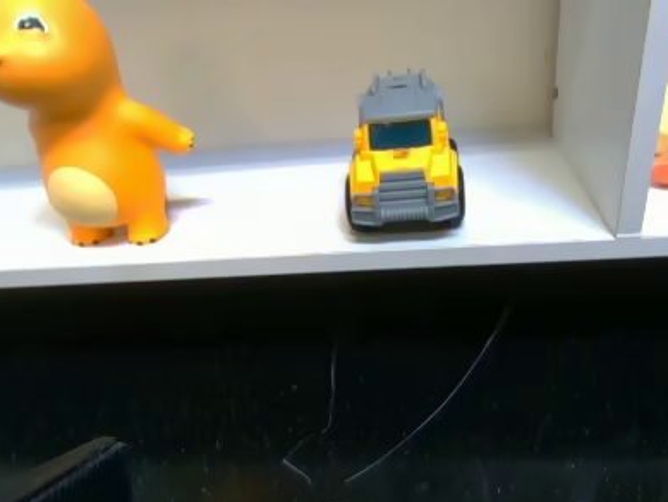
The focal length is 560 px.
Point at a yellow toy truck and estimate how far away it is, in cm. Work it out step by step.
Position in the image: (404, 183)
Edges: (353, 153), (455, 148)
Size in pixels = √((455 − 353)² + (153 − 148)²) = 102 px
True size ≈ 5.3 cm
Distance = focal length × true size ÷ size in pixels = 560 × 5.3 ÷ 102 = 29.1 cm
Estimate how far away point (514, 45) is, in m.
0.418
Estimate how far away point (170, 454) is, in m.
0.313
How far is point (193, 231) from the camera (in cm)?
34.2
